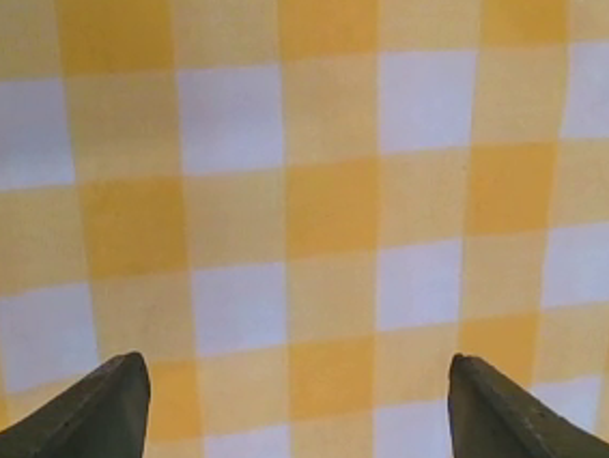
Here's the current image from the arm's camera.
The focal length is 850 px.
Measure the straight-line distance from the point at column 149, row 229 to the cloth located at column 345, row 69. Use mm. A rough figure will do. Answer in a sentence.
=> The 3D distance between the point at column 149, row 229 and the cloth located at column 345, row 69 comes to 62 mm.
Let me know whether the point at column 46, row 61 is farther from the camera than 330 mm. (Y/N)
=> N.
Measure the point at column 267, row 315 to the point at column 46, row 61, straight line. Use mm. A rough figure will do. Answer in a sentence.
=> A straight line from the point at column 267, row 315 to the point at column 46, row 61 would be 85 mm long.
